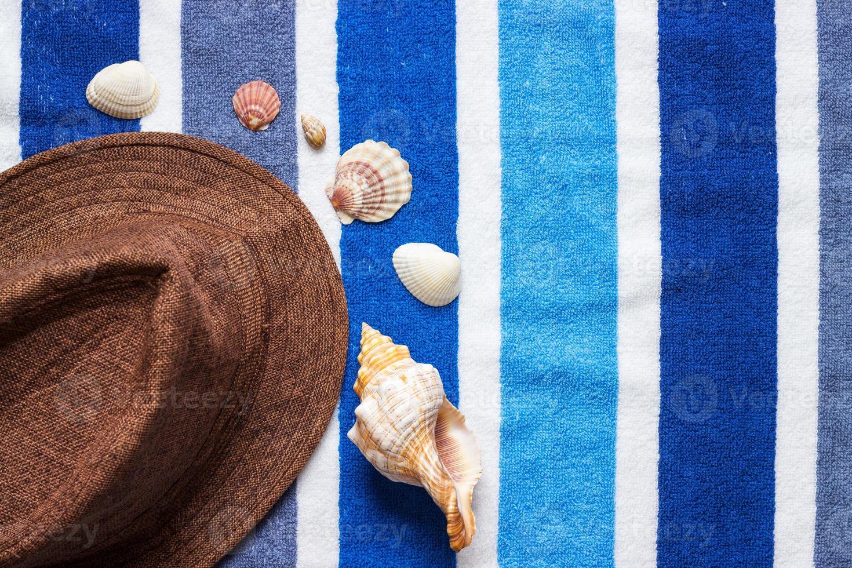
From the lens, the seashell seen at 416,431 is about 429 mm away.
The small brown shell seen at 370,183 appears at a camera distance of 462 mm.
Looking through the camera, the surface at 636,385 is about 480 mm away.
